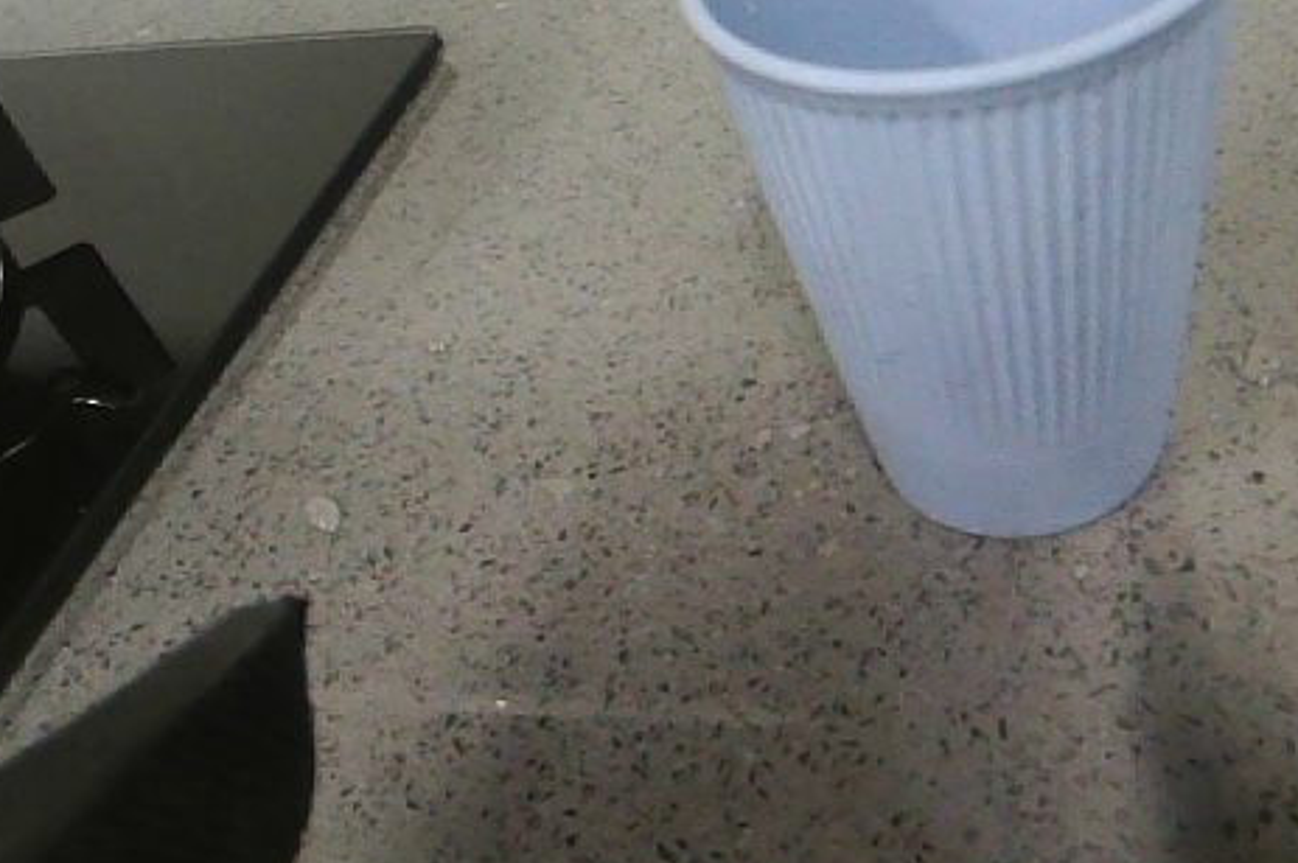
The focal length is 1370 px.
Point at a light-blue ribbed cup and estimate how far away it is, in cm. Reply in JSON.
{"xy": [960, 12], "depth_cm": 24.3}
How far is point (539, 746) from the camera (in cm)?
23.4
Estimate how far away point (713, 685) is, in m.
0.237
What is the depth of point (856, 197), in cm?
18.4
